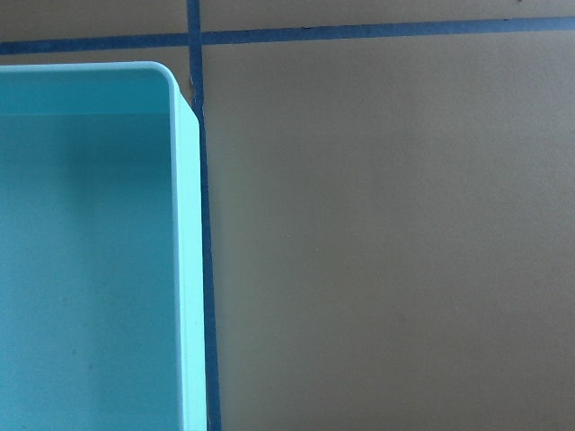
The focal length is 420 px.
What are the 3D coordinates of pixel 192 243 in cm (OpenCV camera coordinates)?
(-6.9, 2.1, 30.1)

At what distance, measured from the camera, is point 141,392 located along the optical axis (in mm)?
351

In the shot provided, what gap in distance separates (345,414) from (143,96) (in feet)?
0.985

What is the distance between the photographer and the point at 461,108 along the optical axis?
0.337m

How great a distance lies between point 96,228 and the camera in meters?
0.341

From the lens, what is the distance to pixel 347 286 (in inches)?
13.68

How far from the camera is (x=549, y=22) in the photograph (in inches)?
13.10

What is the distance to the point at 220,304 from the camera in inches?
13.71

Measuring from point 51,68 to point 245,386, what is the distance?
27.5 cm

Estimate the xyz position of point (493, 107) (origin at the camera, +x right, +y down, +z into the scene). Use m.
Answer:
(0.167, -0.087, 0.337)

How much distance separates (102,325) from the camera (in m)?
0.347

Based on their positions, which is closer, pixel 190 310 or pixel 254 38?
pixel 190 310

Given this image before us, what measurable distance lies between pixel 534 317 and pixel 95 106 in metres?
0.392

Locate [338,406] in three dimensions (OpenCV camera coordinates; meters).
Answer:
(0.042, 0.164, 0.354)

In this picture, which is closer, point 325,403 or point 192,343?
point 192,343

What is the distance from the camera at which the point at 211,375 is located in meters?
0.352

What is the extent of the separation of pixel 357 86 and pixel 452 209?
12.8 cm

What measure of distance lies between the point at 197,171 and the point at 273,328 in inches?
5.67

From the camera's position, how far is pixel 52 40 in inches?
13.12

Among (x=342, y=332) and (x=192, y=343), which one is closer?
(x=192, y=343)

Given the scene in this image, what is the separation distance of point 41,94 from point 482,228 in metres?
0.345
